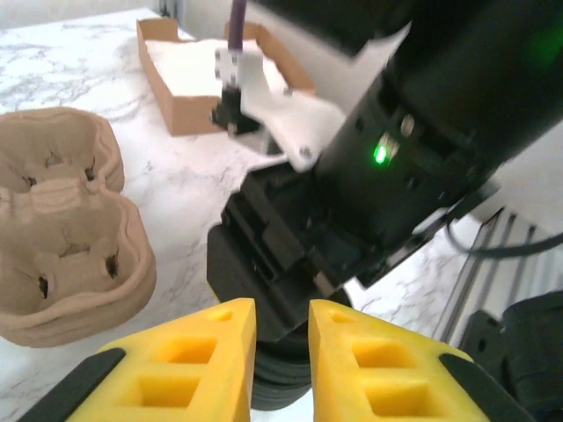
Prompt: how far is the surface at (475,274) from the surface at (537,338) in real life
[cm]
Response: 20.5 centimeters

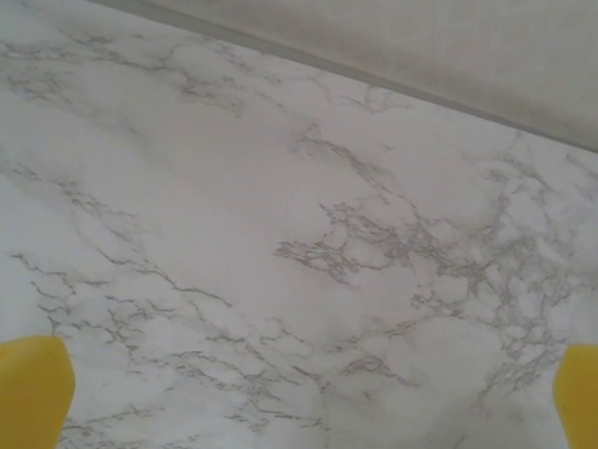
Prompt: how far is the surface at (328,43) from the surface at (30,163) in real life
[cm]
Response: 26.0 centimeters

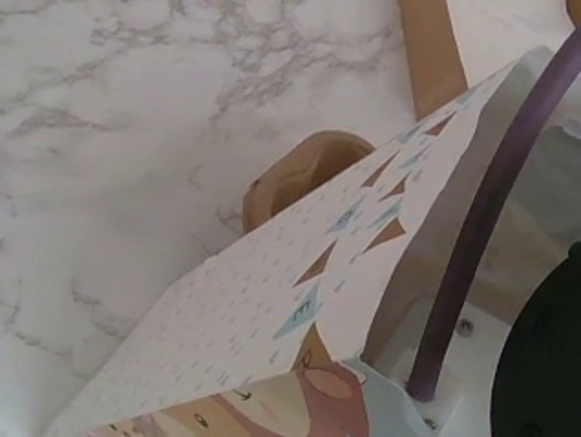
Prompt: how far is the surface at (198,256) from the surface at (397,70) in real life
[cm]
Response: 24.8 centimeters

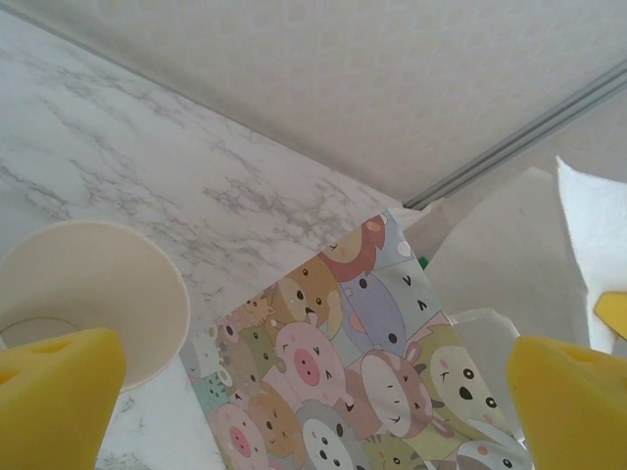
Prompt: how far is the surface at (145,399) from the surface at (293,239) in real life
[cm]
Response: 31.1 centimeters

